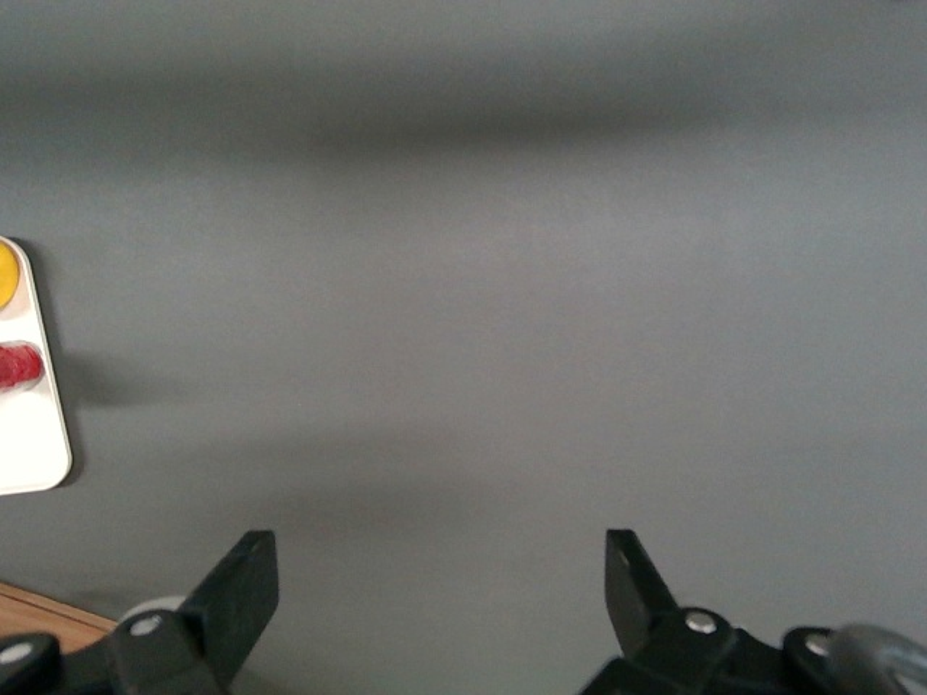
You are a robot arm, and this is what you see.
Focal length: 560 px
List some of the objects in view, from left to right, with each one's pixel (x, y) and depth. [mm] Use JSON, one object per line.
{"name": "yellow round object", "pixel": [9, 264], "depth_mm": 543}
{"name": "red cylindrical object", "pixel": [21, 364], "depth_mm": 545}
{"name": "brown wooden board", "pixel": [21, 610], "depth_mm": 578}
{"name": "white tray", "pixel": [35, 452], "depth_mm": 580}

